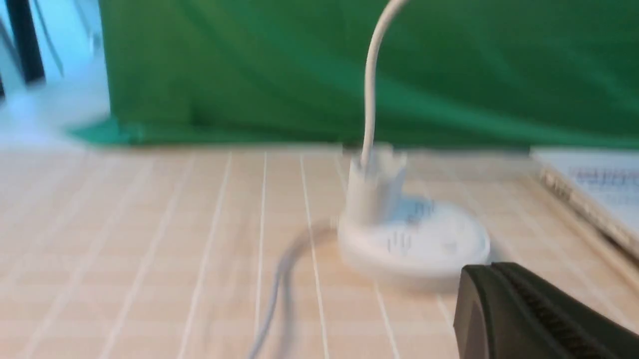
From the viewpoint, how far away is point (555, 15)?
60.5cm

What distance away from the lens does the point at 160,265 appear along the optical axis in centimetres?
35.9

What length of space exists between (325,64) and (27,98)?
0.426 meters

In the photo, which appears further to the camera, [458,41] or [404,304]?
[458,41]

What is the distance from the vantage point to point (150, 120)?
631mm

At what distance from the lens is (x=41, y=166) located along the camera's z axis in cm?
48.0

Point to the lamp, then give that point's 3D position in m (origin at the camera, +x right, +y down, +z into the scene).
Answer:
(414, 239), at (0.075, 0.044, 0.365)

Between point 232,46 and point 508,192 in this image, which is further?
point 232,46

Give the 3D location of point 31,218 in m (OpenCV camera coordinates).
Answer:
(-0.257, 0.029, 0.402)

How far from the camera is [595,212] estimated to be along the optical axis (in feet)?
1.517

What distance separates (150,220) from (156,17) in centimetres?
30.5

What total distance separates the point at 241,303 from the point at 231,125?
1.209 ft

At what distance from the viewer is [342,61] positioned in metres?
0.622

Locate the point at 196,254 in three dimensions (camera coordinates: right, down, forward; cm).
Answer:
(-10.4, 5.8, 37.5)

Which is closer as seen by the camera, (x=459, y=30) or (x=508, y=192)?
(x=508, y=192)

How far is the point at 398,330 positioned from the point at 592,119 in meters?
0.536

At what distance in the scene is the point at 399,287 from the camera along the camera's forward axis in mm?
356

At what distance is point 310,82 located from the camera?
0.627 meters
